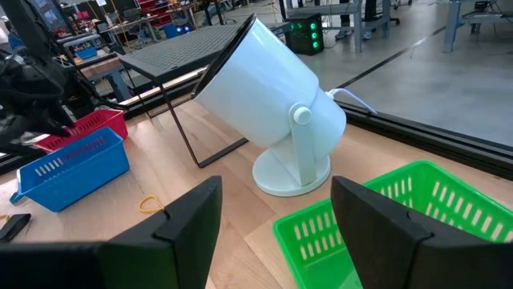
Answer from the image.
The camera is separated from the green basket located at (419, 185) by 23.5 cm.
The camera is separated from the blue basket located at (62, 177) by 38.1 cm.
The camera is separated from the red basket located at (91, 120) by 60.3 cm.
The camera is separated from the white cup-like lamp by 23.5 cm.
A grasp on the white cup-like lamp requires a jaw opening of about 9.6 cm.
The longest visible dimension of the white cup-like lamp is 19.6 cm.
